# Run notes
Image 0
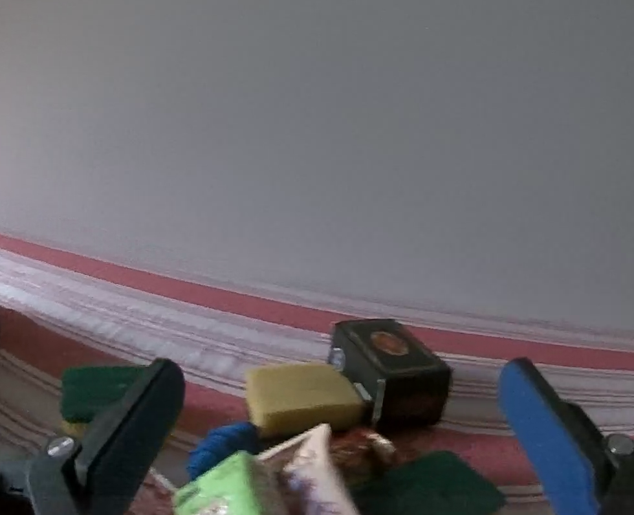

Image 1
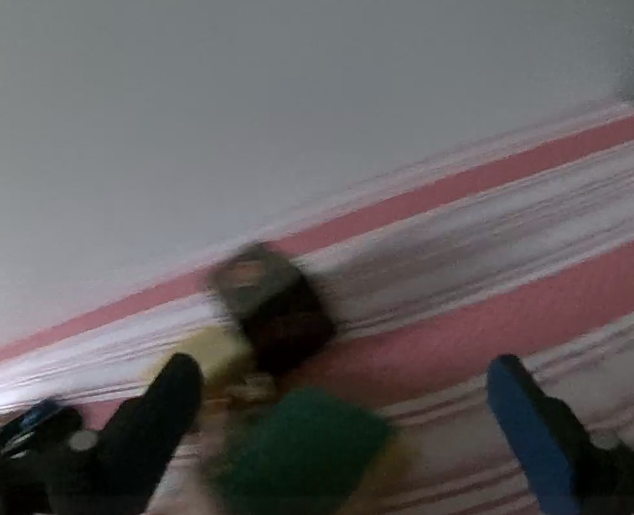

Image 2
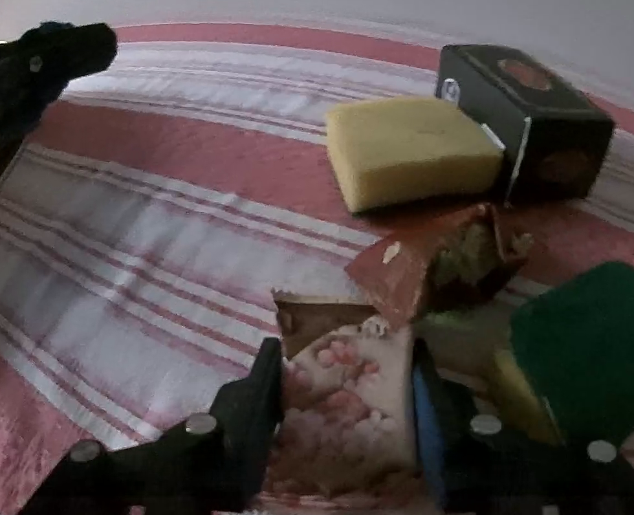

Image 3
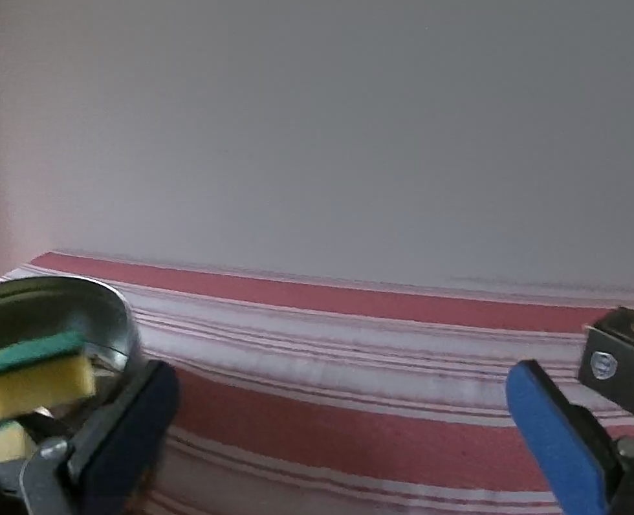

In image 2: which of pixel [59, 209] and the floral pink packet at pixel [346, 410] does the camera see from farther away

pixel [59, 209]

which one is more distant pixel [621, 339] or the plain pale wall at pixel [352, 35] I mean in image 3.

the plain pale wall at pixel [352, 35]

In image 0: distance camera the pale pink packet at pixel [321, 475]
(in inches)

6.4 inches

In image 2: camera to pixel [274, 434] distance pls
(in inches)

3.8 inches

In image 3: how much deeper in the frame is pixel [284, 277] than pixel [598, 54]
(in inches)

6.2 inches

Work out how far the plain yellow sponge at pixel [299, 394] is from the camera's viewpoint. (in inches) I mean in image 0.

9.4 inches

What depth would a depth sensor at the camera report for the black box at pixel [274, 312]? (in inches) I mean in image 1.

8.6 inches

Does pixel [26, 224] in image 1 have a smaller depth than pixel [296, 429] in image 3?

no

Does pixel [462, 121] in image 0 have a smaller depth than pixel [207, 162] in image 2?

no

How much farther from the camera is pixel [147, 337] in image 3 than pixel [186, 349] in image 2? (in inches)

7.6 inches

